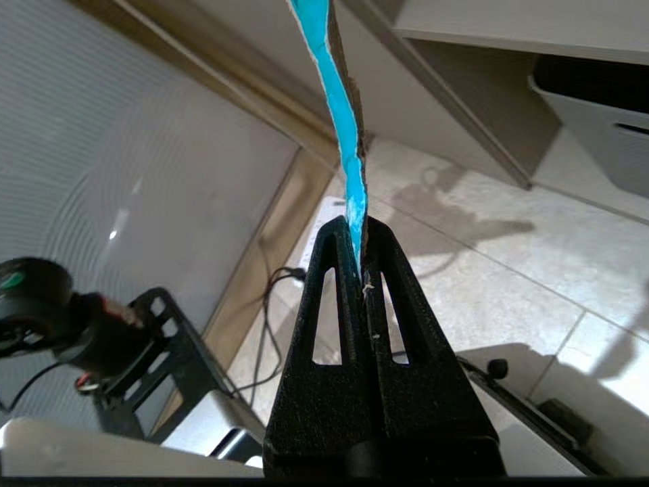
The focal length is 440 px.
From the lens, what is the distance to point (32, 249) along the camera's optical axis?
84.4cm

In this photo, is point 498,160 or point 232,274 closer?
point 498,160

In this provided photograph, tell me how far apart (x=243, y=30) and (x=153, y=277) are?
585 millimetres

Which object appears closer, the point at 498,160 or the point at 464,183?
the point at 498,160

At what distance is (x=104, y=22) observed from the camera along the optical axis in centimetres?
73.5

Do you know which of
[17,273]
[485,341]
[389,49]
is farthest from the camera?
[485,341]

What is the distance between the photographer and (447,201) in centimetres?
88.1

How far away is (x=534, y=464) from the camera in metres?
0.43

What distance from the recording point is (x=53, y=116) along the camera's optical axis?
76.0 centimetres

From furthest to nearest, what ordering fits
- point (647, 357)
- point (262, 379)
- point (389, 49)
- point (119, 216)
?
point (262, 379), point (119, 216), point (647, 357), point (389, 49)

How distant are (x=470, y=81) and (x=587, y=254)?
34.4cm

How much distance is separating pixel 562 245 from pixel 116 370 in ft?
2.22

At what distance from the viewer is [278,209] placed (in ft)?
3.63

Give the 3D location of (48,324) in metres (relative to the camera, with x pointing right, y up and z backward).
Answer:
(-0.272, -0.079, -0.423)

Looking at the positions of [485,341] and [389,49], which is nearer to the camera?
[389,49]

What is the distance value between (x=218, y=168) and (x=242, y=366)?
1.767 feet

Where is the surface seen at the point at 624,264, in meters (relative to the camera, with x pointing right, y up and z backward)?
(0.441, -0.030, -0.646)

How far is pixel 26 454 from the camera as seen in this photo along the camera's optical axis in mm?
185

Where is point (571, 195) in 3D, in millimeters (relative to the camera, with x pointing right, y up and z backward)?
(392, 77, -698)

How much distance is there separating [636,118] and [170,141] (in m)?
0.79

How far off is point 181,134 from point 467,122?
57.9 centimetres

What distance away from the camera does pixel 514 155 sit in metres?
0.68

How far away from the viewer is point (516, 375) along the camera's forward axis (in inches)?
28.03
